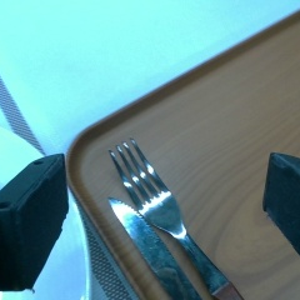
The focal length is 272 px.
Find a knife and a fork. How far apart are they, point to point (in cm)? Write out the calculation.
Knife: at (145, 240), depth ~ 17.0 cm
Fork: at (155, 203), depth ~ 18.1 cm
Difference across the image ~ 2.2 cm
Depth difference = 18.1 - 17.0 = 1.1 cm
Distance = sqrt(difference across the image**2 + depth difference**2) = sqrt(2.2**2 + 1.1**2) = 2.5 cm
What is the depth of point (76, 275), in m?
0.132
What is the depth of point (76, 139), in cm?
19.1
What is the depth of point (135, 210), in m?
0.180
